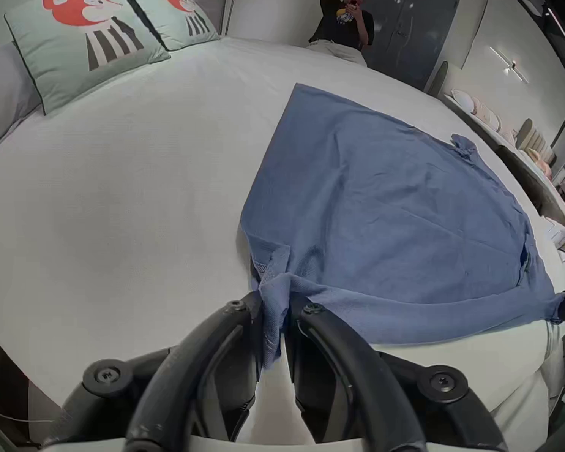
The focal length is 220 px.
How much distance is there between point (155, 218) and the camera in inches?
6.41

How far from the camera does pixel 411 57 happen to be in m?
1.914

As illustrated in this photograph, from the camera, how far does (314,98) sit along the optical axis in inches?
14.47

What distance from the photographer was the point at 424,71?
2.006 meters

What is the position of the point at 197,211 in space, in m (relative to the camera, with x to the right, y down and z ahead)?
(-0.073, -0.012, 0.176)

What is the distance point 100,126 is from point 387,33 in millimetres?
3124

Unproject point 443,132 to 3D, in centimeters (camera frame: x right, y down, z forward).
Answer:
(51.1, -28.0, 51.3)

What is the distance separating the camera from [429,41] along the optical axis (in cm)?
165.0

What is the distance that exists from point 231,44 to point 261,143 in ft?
2.785

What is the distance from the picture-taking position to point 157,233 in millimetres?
156

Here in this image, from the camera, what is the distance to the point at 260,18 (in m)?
1.707

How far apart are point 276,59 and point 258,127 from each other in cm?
54.0

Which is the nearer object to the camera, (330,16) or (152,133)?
(152,133)

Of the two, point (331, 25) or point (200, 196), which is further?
point (331, 25)

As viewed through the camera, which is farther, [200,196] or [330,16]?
[330,16]

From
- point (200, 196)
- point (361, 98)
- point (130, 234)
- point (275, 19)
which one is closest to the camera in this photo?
point (130, 234)

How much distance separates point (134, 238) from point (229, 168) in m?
0.117

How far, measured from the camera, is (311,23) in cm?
172.6

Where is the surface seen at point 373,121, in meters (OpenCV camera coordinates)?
(0.171, -0.192, 0.348)

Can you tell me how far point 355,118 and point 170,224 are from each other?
13.38 inches

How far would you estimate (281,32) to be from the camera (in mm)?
1843

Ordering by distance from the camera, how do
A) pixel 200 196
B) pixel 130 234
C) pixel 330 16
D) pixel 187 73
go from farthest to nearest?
1. pixel 330 16
2. pixel 187 73
3. pixel 200 196
4. pixel 130 234

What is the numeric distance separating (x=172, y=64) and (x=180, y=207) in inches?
20.61
